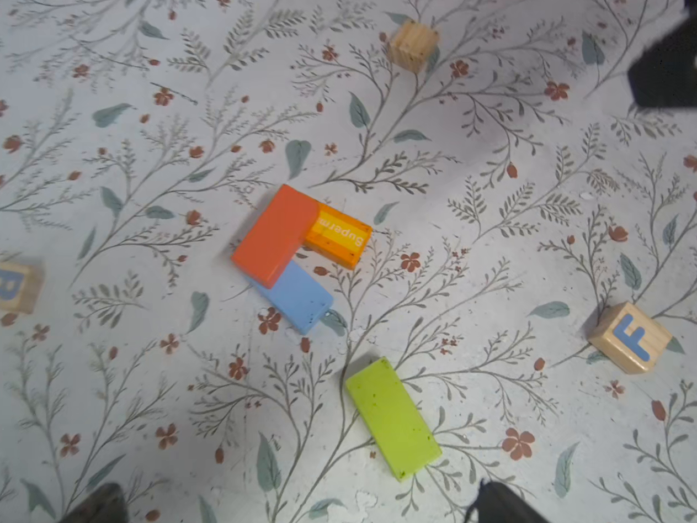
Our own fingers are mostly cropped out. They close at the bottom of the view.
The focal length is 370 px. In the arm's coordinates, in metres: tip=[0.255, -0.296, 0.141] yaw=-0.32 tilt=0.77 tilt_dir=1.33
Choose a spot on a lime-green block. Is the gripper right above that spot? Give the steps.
Lime-green block: pixel (405, 442)
Where the gripper would land: (318, 455)
Error right in the image ≈ 0.051 m
Error up in the image ≈ 0.007 m
Image right, in the arm's axes = (cos(yaw), sin(yaw)) = (cos(-0.32), sin(-0.32)) = (0.949, -0.315)
Image up, in the arm's axes = (-sin(yaw), cos(yaw)) = (0.315, 0.949)
Move = error right × image right + error up × image up = 0.051 × (0.949, -0.315) + 0.007 × (0.315, 0.949) = (0.051, -0.009) m
Goal = tip + move = (0.255, -0.296) + (0.051, -0.009) = (0.306, -0.305) m
Distance to move = √(0.051² + (-0.009)²) = 0.052 m
Lined up (within 0.02 m)? 0.052 ≥ 0.02, so no
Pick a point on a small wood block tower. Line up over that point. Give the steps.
Small wood block tower: pixel (626, 336)
Where the gripper would land: (318, 455)
Error right in the image ≈ 0.188 m
Error up in the image ≈ 0.063 m
Image right, in the arm's axes = (cos(yaw), sin(yaw)) = (cos(-0.32), sin(-0.32)) = (0.949, -0.315)
Image up, in the arm's axes = (-sin(yaw), cos(yaw)) = (0.315, 0.949)
Move = error right × image right + error up × image up = 0.188 × (0.949, -0.315) + 0.063 × (0.315, 0.949) = (0.198, 0.001) m
Goal = tip + move = (0.255, -0.296) + (0.198, 0.001) = (0.453, -0.295) m
Distance to move = √(0.198² + 0.001²) = 0.198 m
Lined up already (within 0.02 m)? 0.198 ≥ 0.02, so no
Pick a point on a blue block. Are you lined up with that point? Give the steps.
Blue block: pixel (299, 297)
Where the gripper would land: (318, 455)
Error right in the image ≈ -0.011 m
Error up in the image ≈ 0.090 m
Image right, in the arm's axes = (cos(yaw), sin(yaw)) = (cos(-0.32), sin(-0.32)) = (0.949, -0.315)
Image up, in the arm's axes = (-sin(yaw), cos(yaw)) = (0.315, 0.949)
Move = error right × image right + error up × image up = -0.011 × (0.949, -0.315) + 0.090 × (0.315, 0.949) = (0.018, 0.089) m
Goal = tip + move = (0.255, -0.296) + (0.018, 0.089) = (0.273, -0.207) m
Distance to move = √(0.018² + 0.089²) = 0.091 m
Lined up (within 0.02 m)? 0.091 ≥ 0.02, so no
